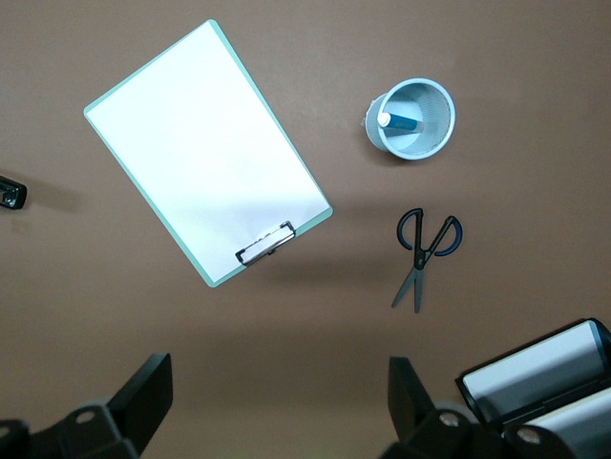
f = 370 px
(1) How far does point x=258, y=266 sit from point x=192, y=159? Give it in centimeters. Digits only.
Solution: 18.2
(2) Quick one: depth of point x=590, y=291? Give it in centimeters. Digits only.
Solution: 57.4
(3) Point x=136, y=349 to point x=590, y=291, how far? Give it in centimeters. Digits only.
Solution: 72.3
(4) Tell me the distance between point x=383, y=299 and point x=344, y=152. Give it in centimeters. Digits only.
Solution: 23.3
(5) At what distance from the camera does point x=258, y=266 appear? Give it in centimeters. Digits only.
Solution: 56.0
